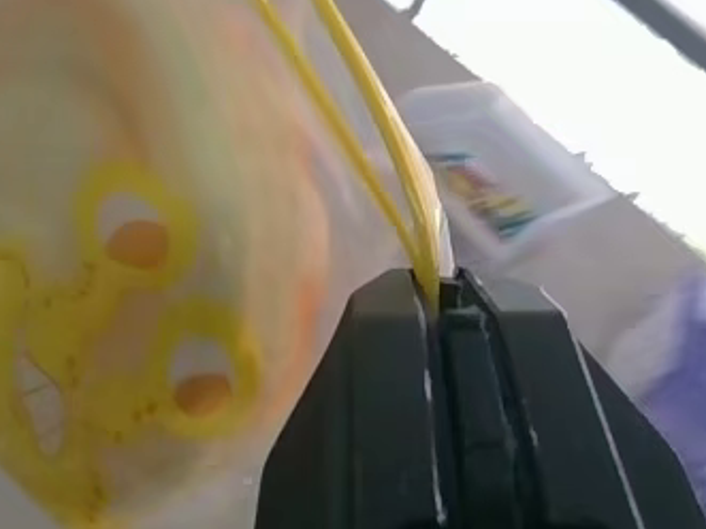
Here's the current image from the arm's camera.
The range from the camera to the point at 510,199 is 0.465 m.
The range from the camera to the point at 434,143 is 0.495 m.
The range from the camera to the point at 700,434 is 0.357 m.
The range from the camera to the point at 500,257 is 0.432 m.
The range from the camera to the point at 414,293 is 0.086 m.
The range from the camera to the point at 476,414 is 0.070 m.
